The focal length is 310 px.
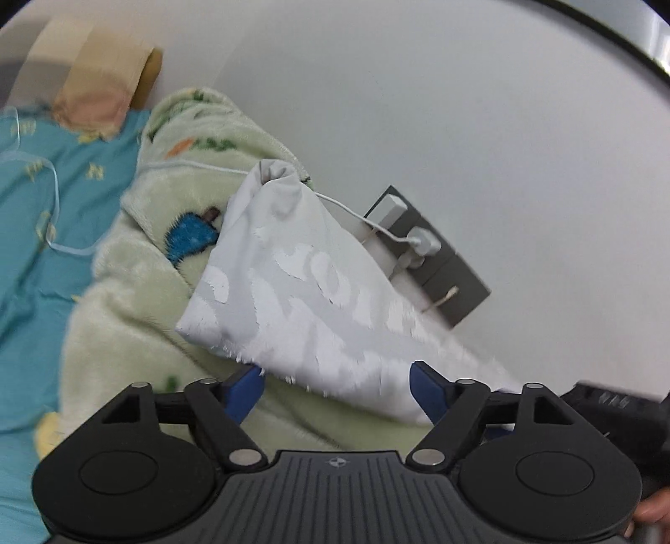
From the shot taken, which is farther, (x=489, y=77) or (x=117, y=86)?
(x=117, y=86)

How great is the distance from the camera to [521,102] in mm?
367

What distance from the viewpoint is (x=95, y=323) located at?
0.179 m

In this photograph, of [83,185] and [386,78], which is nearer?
[83,185]

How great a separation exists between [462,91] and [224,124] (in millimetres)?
395

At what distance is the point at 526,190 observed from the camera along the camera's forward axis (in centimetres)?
38.4

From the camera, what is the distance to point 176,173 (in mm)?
287

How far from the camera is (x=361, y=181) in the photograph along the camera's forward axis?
576 mm

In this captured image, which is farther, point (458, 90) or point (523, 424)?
point (458, 90)

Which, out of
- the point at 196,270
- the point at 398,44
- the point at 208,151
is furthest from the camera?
the point at 398,44

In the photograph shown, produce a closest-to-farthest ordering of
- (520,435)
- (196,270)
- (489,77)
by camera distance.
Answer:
1. (520,435)
2. (196,270)
3. (489,77)

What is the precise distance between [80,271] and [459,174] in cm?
59.0

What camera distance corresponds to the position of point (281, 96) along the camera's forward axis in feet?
2.395

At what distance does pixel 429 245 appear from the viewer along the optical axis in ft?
1.494

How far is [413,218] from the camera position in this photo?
1.647 ft

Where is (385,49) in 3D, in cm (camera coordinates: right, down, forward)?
(10.3, -52.0, 51.6)

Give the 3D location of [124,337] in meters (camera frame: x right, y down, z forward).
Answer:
(-0.150, 0.032, 0.182)

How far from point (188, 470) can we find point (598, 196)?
506mm

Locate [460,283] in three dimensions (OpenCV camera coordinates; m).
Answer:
(0.187, -0.013, 0.451)

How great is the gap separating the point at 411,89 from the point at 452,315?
42.2 centimetres

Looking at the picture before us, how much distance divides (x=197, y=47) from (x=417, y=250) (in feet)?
3.737

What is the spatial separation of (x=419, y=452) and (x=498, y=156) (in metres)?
0.482

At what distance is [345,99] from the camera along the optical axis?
591 mm
